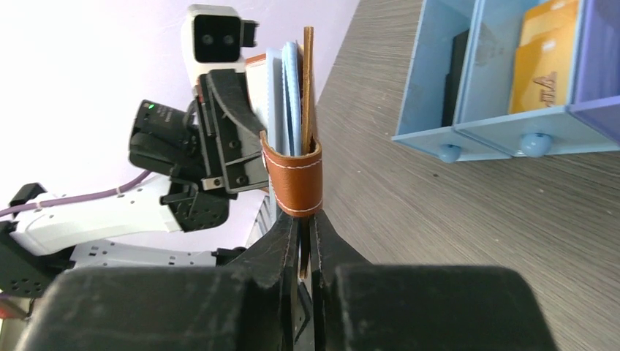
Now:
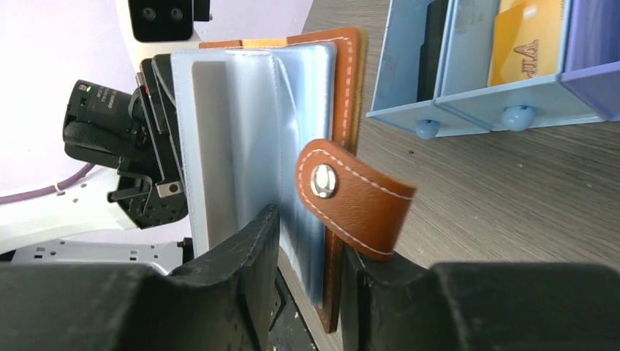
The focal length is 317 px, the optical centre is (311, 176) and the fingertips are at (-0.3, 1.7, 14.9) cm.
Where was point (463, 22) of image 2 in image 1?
[483, 55]
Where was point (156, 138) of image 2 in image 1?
[205, 140]
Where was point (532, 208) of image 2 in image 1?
[552, 232]
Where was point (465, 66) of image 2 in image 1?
[486, 95]
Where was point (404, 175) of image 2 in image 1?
[427, 197]
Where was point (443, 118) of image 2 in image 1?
[464, 143]
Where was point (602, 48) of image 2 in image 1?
[617, 81]
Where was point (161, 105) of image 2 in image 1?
[212, 111]
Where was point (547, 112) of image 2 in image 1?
[566, 140]
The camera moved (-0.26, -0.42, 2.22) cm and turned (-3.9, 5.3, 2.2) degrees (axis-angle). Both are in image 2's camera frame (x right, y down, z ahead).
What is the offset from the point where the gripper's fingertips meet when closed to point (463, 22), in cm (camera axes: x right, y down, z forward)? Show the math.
Match in image 1: (483, 55)
Lens distortion: small
Corrected for the turn = (483, 55) rotated by (3.9, -5.3, -2.2) degrees = (446, 30)
Parallax in x = 446 − 463 = -17 px
Pixels from centre = 446 − 311 = 135 px
Depth = (focal length × move right − pixels from centre × move ahead) / parallax = (317 × (-0.26) − 135 × 2.22) / (-17) = (-82.42 − 299.7) / (-17) = -382.12 / (-17) = 22.5 cm
Right of the camera ≈ 10.9 cm
Down from the camera ≈ -11.1 cm
Offset = (right, down, depth) − fingertips = (10.9, -11.1, 22.5) − (-0.3, 1.7, 14.9) = (11.2, -12.8, 7.6) cm
Would the fingertips close on that exact spot? no
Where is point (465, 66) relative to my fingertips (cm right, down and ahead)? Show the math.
Match in image 1: (486, 95)
Lens distortion: small
Corrected for the turn = (486, 95) rotated by (3.9, -5.3, -2.2) degrees = (449, 70)
Parallax in x = 449 − 465 = -16 px
Pixels from centre = 449 − 311 = 138 px
Depth = (focal length × move right − pixels from centre × move ahead) / parallax = (317 × (-0.26) − 138 × 2.22) / (-16) = (-82.42 − 306.36) / (-16) = -388.78 / (-16) = 24.3 cm
Right of the camera = (x − centre x) × depth / focal length = (465 − 311) × 24.3 / 317 = 11.8 cm
Down from the camera = (y − centre y) × depth / focal length = (66 − 176) × 24.3 / 317 = -8.4 cm
Offset = (right, down, depth) − fingertips = (11.8, -8.4, 24.3) − (-0.3, 1.7, 14.9) = (12.1, -10.1, 9.4) cm
Would the fingertips close on that exact spot? no
